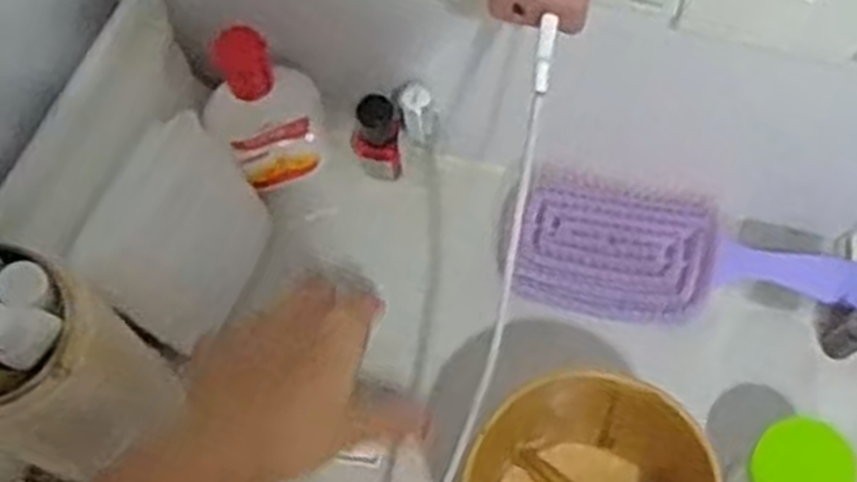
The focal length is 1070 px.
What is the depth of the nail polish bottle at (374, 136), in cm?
58.8
